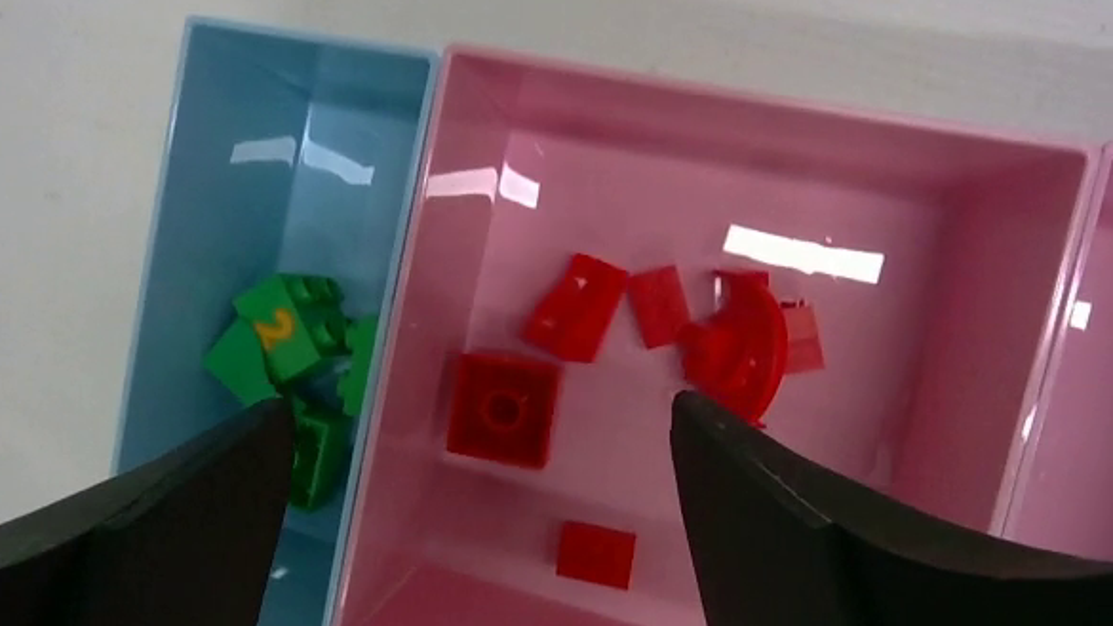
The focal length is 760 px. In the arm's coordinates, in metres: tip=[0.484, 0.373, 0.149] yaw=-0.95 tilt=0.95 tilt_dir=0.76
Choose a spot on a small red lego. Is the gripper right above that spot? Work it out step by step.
Small red lego: pixel (594, 554)
Going straight down, the gripper lands at: (550, 392)
Gap right in the picture ≈ 0.011 m
Gap up in the picture ≈ -0.055 m
Picture right, in the arm's axes = (cos(yaw), sin(yaw)) = (cos(-0.95), sin(-0.95)) = (0.582, -0.813)
Picture up, in the arm's axes = (-sin(yaw), cos(yaw)) = (0.813, 0.582)
Move = gap right × picture right + gap up × picture up = 0.011 × (0.582, -0.813) + (-0.055) × (0.813, 0.582) = (-0.038, -0.041) m
Goal = tip + move = (0.484, 0.373) + (-0.038, -0.041) = (0.446, 0.332) m
Distance to move = √((-0.038)² + (-0.041)²) = 0.056 m
Lined up (within 0.02 m)? 0.056 ≥ 0.02, so no
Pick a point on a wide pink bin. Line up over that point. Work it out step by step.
Wide pink bin: pixel (925, 240)
Going straight down, the gripper lands at: (550, 392)
Gap right in the picture ≈ 0.114 m
Gap up in the picture ≈ 0.044 m
Picture right, in the arm's axes = (cos(yaw), sin(yaw)) = (cos(-0.95), sin(-0.95)) = (0.582, -0.813)
Picture up, in the arm's axes = (-sin(yaw), cos(yaw)) = (0.813, 0.582)
Move = gap right × picture right + gap up × picture up = 0.114 × (0.582, -0.813) + 0.044 × (0.813, 0.582) = (0.102, -0.067) m
Goal = tip + move = (0.484, 0.373) + (0.102, -0.067) = (0.586, 0.306) m
Distance to move = √(0.102² + (-0.067)²) = 0.122 m
Lined up to begin with (within 0.02 m)? 0.122 ≥ 0.02, so no
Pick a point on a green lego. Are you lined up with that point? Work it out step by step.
Green lego: pixel (234, 356)
Going straight down, the gripper lands at: (550, 392)
Gap right in the picture ≈ -0.098 m
Gap up in the picture ≈ 0.012 m
Picture right, in the arm's axes = (cos(yaw), sin(yaw)) = (cos(-0.95), sin(-0.95)) = (0.582, -0.813)
Picture up, in the arm's axes = (-sin(yaw), cos(yaw)) = (0.813, 0.582)
Move = gap right × picture right + gap up × picture up = -0.098 × (0.582, -0.813) + 0.012 × (0.813, 0.582) = (-0.047, 0.087) m
Goal = tip + move = (0.484, 0.373) + (-0.047, 0.087) = (0.437, 0.460) m
Distance to move = √((-0.047)² + 0.087²) = 0.099 m
Lined up (within 0.02 m)? 0.099 ≥ 0.02, so no
